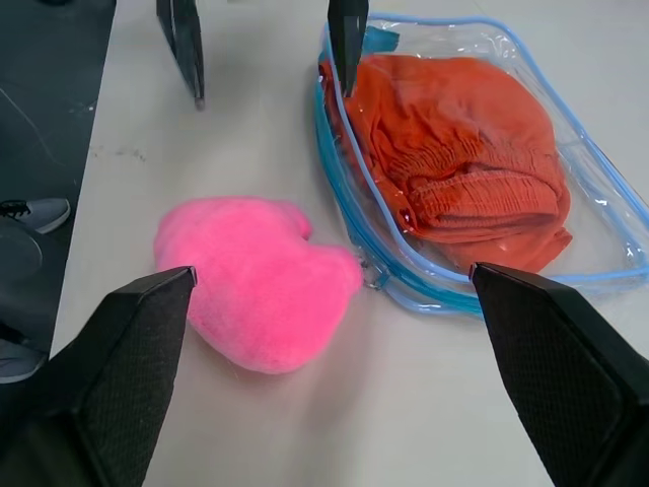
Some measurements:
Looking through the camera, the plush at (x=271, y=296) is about 16.5 centimeters away.
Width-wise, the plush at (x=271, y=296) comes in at 9.0 centimeters.
